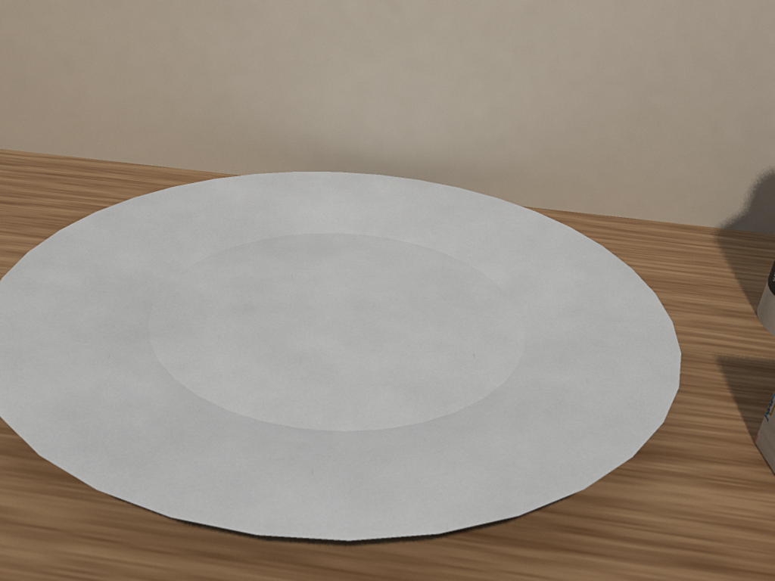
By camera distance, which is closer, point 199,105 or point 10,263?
point 10,263

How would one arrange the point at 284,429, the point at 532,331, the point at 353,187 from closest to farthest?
1. the point at 284,429
2. the point at 532,331
3. the point at 353,187

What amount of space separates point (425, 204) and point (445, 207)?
0.010 meters

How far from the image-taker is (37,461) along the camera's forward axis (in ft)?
0.714

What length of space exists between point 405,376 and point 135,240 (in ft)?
0.466

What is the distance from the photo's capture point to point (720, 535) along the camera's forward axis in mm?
210

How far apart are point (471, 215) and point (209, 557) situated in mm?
225

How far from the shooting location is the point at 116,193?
0.395 metres

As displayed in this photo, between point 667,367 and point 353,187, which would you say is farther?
point 353,187

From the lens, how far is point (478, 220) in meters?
0.365

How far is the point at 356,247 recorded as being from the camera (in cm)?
34.8

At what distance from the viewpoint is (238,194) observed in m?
0.371

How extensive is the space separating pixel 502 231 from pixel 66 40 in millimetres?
260

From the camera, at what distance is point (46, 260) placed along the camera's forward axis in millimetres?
295

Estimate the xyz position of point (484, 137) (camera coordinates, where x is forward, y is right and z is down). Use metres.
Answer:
(0.401, 0.053, -0.083)

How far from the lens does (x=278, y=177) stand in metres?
0.390

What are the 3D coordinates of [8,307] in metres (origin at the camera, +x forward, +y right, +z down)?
(0.263, -0.134, 0.006)

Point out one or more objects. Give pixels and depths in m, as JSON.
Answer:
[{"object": "plate", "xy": [331, 355], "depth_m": 0.268}]
